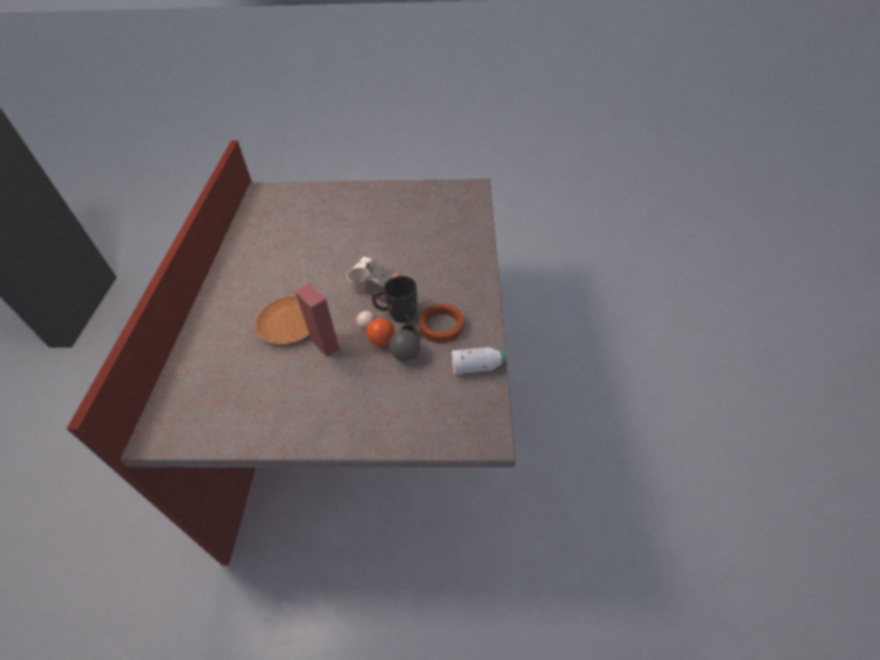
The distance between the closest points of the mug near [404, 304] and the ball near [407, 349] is 56 millimetres.
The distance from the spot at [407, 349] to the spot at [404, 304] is 117 millimetres.
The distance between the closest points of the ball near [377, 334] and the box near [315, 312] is 63 millimetres.
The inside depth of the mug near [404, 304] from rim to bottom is 85 millimetres.
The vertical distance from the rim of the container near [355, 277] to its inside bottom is 39 millimetres.
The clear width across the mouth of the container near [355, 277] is 50 millimetres.
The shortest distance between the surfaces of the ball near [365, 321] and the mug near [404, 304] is 16 millimetres.
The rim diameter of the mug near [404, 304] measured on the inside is 70 millimetres.
